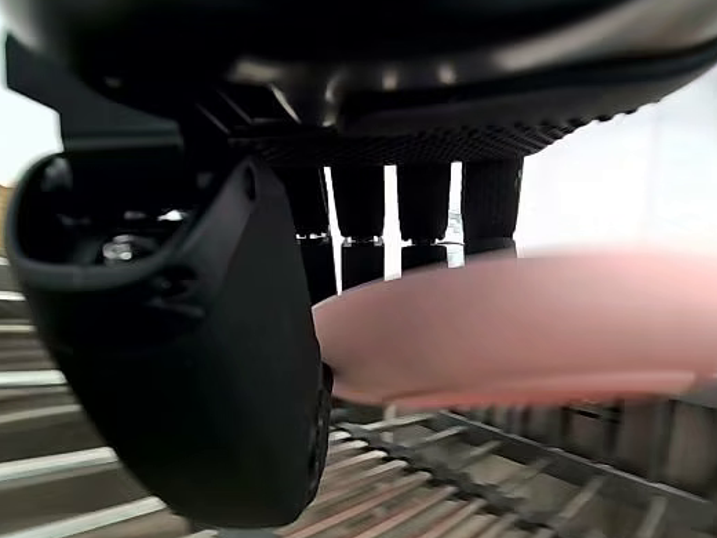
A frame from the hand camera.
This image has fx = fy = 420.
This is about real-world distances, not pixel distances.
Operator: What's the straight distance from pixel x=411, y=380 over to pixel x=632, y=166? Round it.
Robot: 39cm
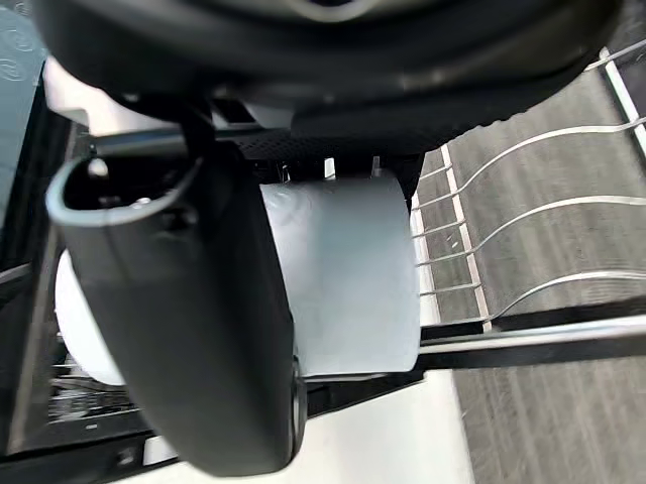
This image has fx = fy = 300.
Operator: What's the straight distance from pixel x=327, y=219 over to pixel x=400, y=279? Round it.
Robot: 3cm
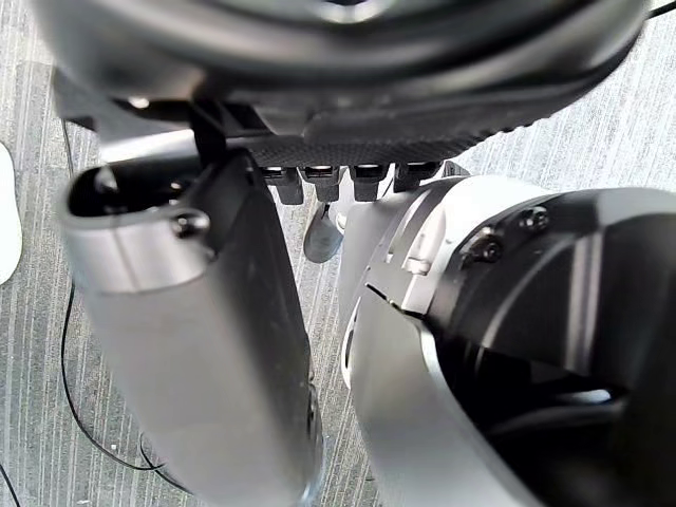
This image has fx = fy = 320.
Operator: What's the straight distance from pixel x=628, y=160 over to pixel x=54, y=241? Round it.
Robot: 113cm
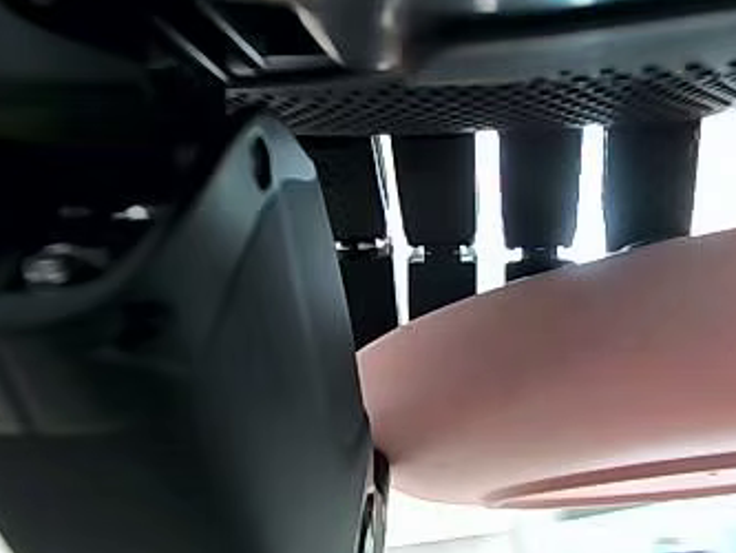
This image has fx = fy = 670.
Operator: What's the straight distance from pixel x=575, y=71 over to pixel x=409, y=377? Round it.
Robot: 5cm
